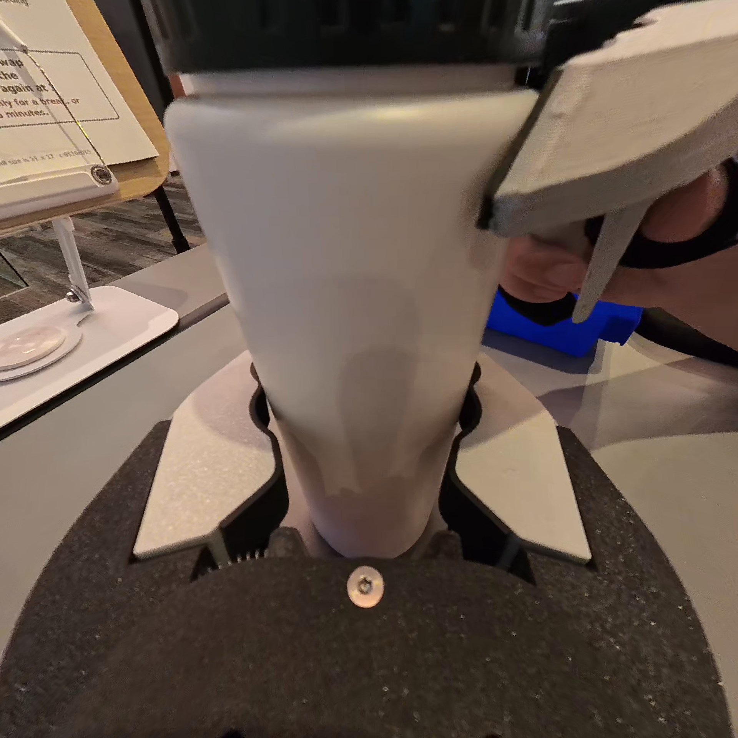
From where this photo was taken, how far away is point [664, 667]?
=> 4.5 cm
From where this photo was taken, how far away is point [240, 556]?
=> 6.7 cm
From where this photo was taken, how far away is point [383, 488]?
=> 10.4 cm
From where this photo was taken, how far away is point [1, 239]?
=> 261.9 cm
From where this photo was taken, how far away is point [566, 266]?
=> 12.2 cm
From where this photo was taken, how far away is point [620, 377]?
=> 25.9 cm
